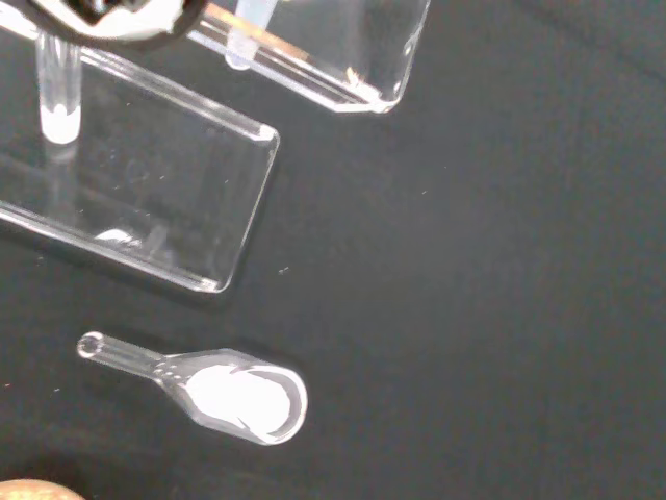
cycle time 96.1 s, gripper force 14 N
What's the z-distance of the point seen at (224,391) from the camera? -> 30.0 centimeters
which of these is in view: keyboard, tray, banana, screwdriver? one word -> Tray
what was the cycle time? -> 96.1 s
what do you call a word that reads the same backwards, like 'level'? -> It's called a palindrome.
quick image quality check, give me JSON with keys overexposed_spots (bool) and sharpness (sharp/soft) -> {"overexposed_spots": true, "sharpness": "soft"}
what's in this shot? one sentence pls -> A clear funnel-shaped vessel with bright white contents lies on a dark surface, near two clear rectangular trays and a clear tube with white material at its end.
